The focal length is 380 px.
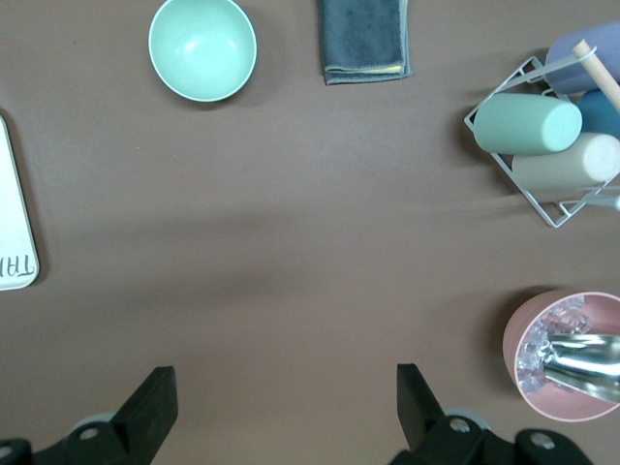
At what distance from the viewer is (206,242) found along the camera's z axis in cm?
56.6

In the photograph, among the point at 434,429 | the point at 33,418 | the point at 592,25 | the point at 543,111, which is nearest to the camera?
the point at 434,429

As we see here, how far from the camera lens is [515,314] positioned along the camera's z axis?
56.4 cm

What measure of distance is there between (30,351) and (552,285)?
835mm

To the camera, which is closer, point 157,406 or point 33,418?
point 157,406

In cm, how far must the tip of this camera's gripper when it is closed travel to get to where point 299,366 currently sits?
46.8

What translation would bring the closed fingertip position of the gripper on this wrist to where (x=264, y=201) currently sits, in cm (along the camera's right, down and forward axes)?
(-6.0, -10.8, 39.7)

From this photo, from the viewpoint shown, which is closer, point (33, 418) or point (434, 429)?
point (434, 429)

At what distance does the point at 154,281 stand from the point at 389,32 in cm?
49.9

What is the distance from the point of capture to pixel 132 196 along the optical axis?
0.549m

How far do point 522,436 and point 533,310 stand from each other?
0.511 meters

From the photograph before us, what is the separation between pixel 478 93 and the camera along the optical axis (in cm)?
54.8

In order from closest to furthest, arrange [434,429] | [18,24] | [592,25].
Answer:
[434,429] → [18,24] → [592,25]

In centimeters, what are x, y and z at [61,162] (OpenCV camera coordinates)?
(-36.2, -10.4, 53.6)

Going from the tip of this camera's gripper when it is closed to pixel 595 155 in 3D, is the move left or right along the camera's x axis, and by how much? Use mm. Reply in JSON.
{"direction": "right", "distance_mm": 325}

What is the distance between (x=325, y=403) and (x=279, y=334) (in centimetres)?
14.4

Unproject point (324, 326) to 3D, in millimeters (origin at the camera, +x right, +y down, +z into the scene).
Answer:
(19, 148, 596)

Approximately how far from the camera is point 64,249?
556 mm

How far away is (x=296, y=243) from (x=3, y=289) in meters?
0.444

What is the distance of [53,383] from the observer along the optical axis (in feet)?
1.930

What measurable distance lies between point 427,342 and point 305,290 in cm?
21.9

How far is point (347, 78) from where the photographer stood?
1.745ft

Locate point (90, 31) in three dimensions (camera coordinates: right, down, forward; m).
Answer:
(-0.305, -0.279, 0.511)

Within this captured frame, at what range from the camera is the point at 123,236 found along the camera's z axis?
1.830 ft

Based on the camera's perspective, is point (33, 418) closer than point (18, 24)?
No

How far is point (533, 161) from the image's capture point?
477mm

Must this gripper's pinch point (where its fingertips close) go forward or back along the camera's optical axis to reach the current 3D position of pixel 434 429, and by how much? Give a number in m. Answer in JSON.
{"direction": "back", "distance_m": 0.058}
